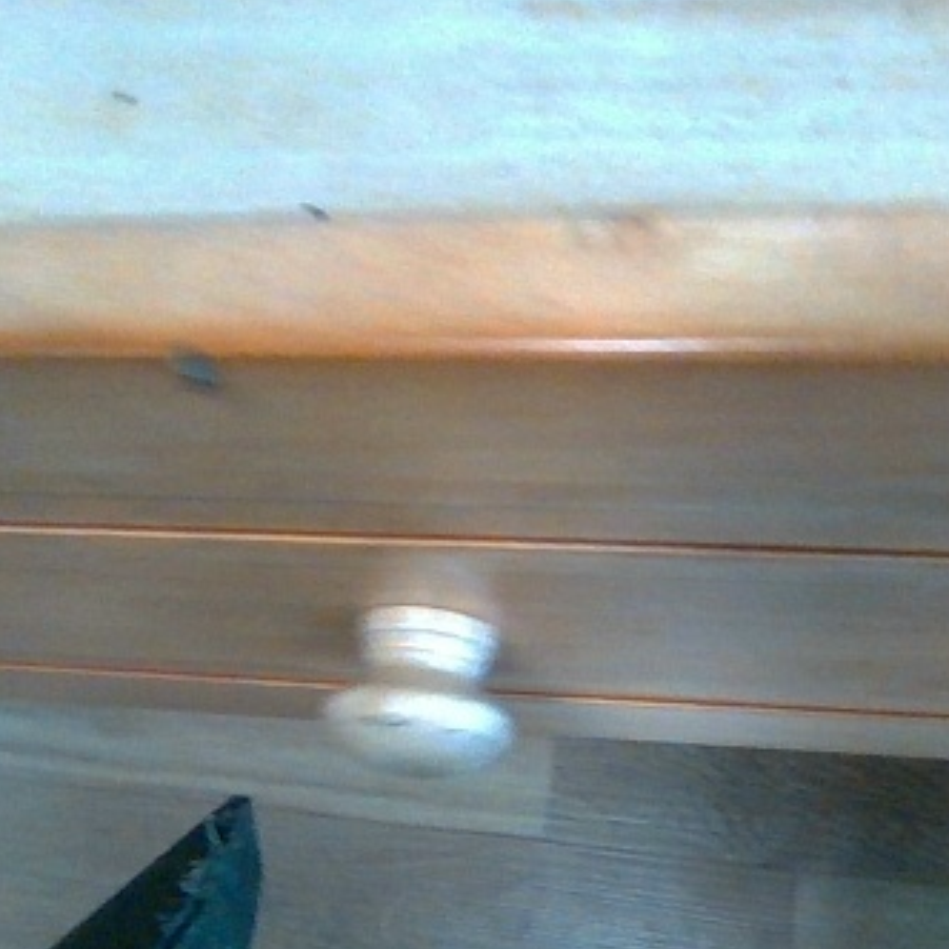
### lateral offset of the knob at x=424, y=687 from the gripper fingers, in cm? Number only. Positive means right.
-2.4

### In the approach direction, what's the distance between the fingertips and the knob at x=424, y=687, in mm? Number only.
44

